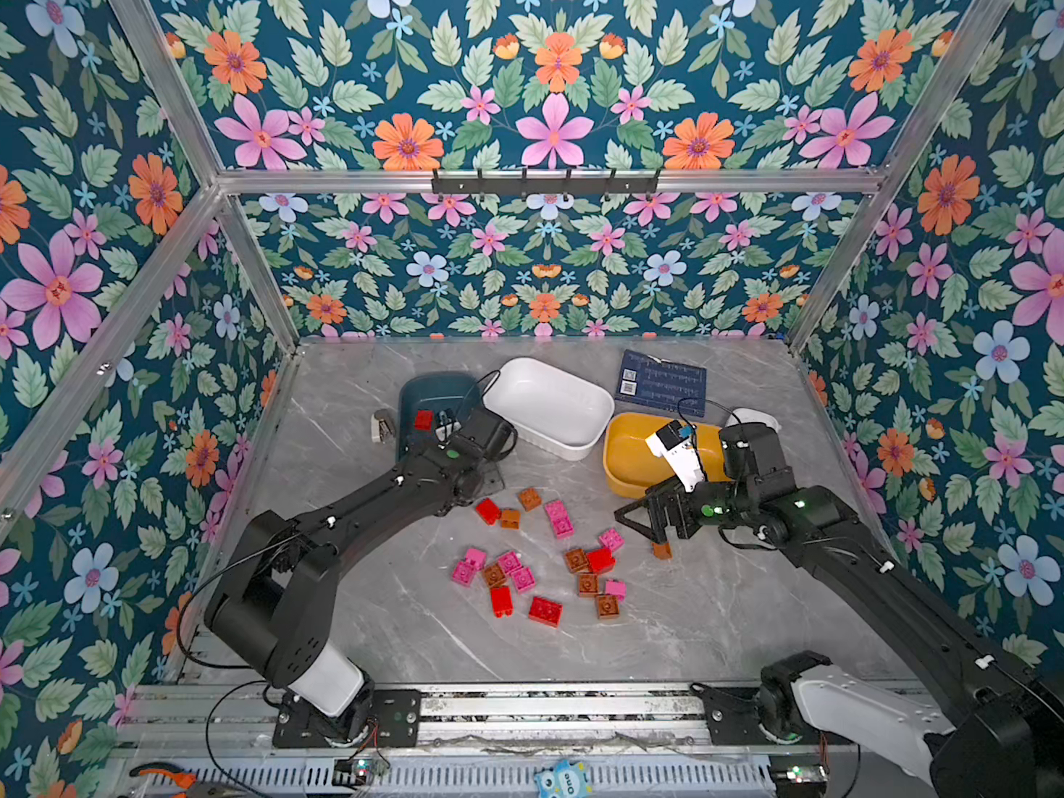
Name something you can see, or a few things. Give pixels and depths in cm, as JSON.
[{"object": "pink lego brick cluster", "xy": [523, 576], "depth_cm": 86.6}, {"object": "red lego brick upright", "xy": [502, 604], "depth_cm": 84.7}, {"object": "orange lego brick", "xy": [531, 500], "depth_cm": 95.6}, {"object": "pink double lego brick", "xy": [563, 525], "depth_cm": 93.1}, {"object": "red lego brick", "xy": [600, 560], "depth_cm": 88.1}, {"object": "orange lego brick", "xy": [608, 606], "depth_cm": 83.9}]
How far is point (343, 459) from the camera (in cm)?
104.1
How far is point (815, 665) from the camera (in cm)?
65.6
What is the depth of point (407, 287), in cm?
114.8
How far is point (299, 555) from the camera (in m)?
0.48
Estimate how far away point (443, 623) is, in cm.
83.9
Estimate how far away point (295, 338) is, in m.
1.25
